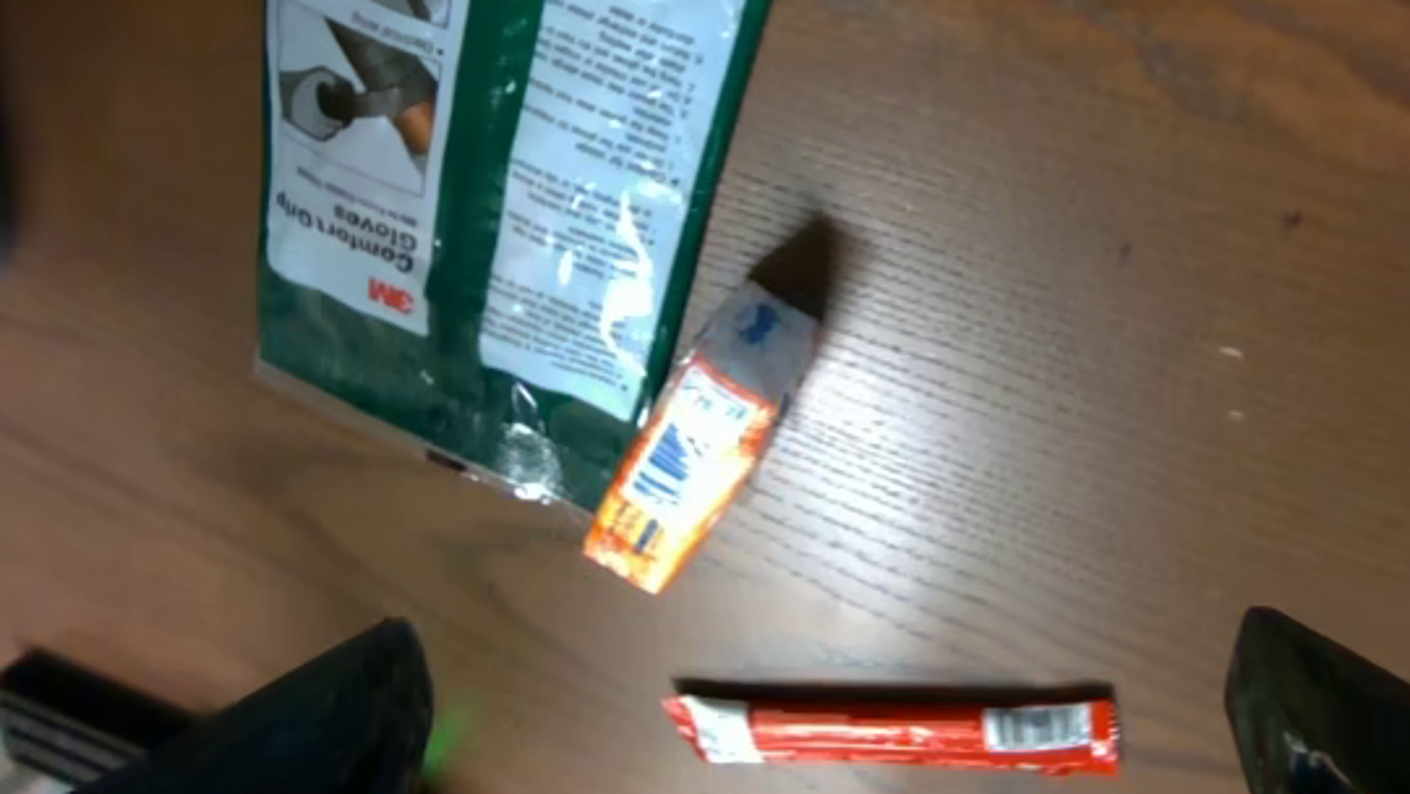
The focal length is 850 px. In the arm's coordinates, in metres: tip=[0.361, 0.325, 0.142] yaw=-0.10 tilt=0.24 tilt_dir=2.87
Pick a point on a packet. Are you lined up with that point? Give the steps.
Packet: pixel (513, 56)
Spot straight below the gripper: (948, 307)
Gap right in the image: about -0.115 m
Gap up in the image: about 0.063 m
Image right, in the arm's axes = (cos(yaw), sin(yaw)) = (cos(-0.10), sin(-0.10)) = (0.995, -0.100)
Image up, in the arm's axes = (-sin(yaw), cos(yaw)) = (0.100, 0.995)
Move = gap right * image right + gap up * image up = -0.115 * (0.995, -0.100) + 0.063 * (0.100, 0.995) = (-0.108, 0.074) m
Goal = tip + move = (0.361, 0.325) + (-0.108, 0.074) = (0.253, 0.399) m
Length of the move = sqrt((-0.108)^2 + 0.074^2) = 0.131 m
Lined up (within 0.02 m)? 0.131 >= 0.02, so no
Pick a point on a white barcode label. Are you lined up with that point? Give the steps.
White barcode label: pixel (1022, 727)
Spot straight below the gripper: (948, 307)
Gap right in the image: about 0.033 m
Gap up in the image: about -0.136 m
Image right, in the arm's axes = (cos(yaw), sin(yaw)) = (cos(-0.10), sin(-0.10)) = (0.995, -0.100)
Image up, in the arm's axes = (-sin(yaw), cos(yaw)) = (0.100, 0.995)
Move = gap right * image right + gap up * image up = 0.033 * (0.995, -0.100) + (-0.136) * (0.100, 0.995) = (0.019, -0.139) m
Goal = tip + move = (0.361, 0.325) + (0.019, -0.139) = (0.380, 0.186) m
Length of the move = sqrt(0.019^2 + (-0.139)^2) = 0.140 m
Lined up (within 0.02 m)? 0.140 >= 0.02, so no
